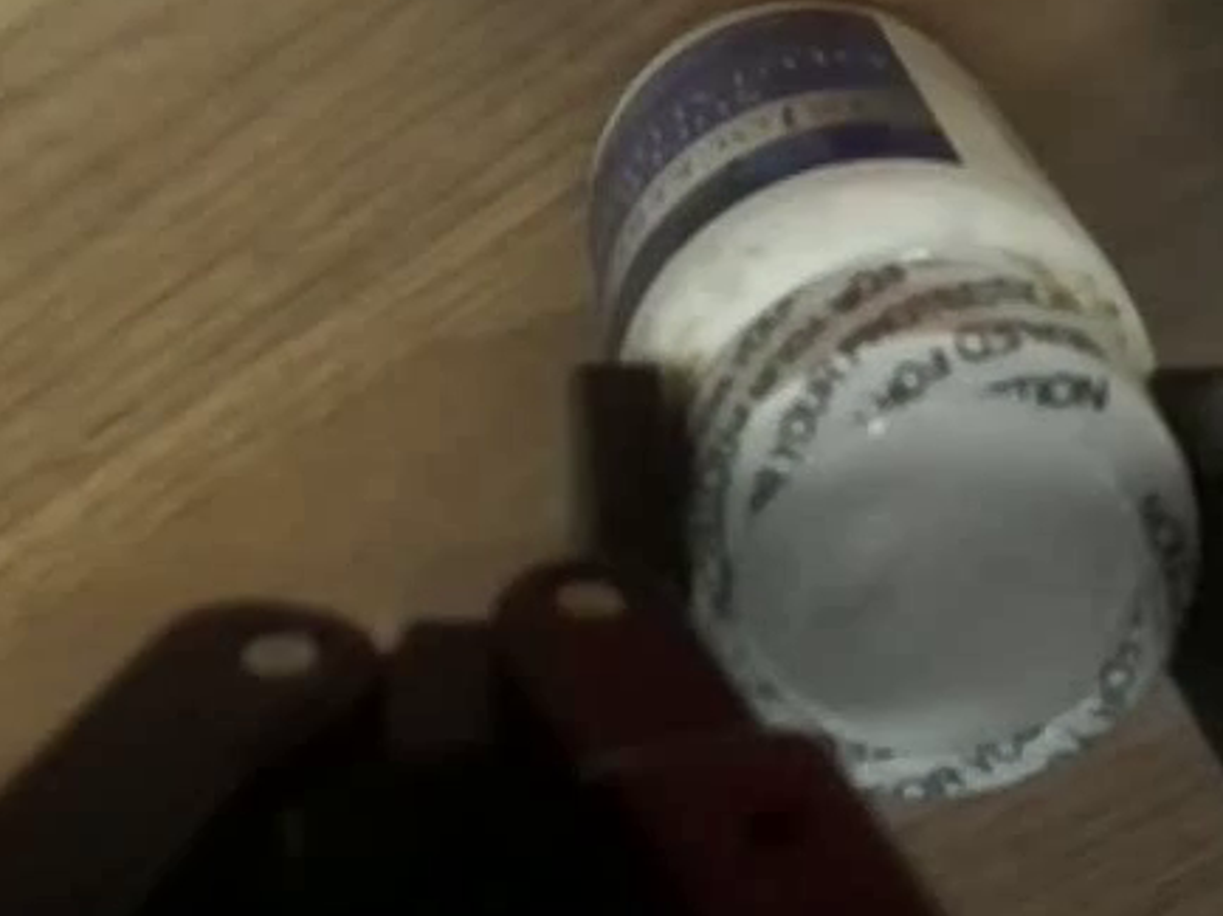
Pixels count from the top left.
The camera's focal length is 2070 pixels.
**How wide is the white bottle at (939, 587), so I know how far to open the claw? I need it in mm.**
37 mm

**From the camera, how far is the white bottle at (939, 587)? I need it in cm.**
15.2 cm

